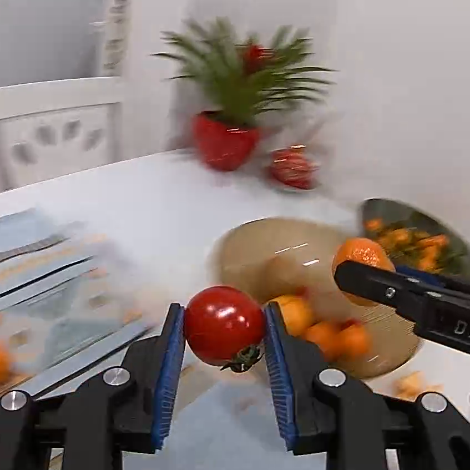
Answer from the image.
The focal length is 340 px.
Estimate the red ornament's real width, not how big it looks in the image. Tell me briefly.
The breadth of the red ornament is about 0.105 metres.
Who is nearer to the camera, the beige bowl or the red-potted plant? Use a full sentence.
Of the beige bowl and the red-potted plant, the camera is closer to the beige bowl.
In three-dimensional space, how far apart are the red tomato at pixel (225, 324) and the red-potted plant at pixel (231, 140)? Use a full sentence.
The distance separating the red tomato and the red-potted plant is roughly 0.649 metres.
